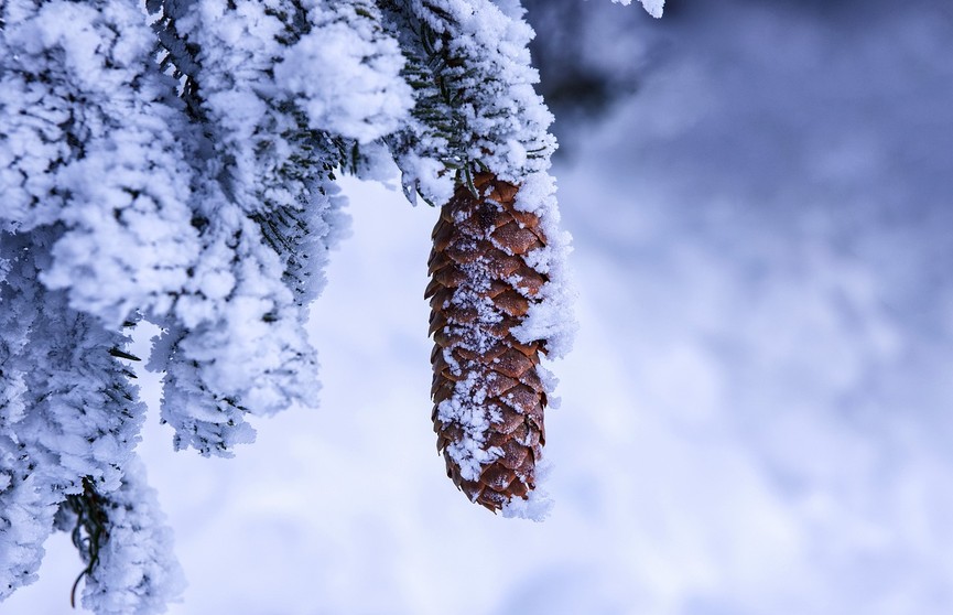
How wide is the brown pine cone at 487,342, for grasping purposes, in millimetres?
38
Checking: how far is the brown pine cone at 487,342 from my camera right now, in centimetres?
29.6
